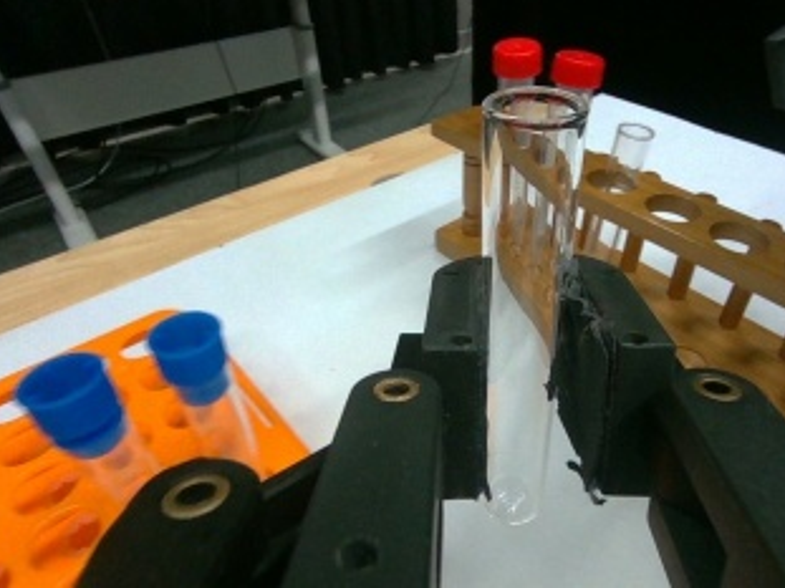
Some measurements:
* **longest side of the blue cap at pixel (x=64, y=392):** 23 mm
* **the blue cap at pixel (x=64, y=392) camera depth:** 112 mm
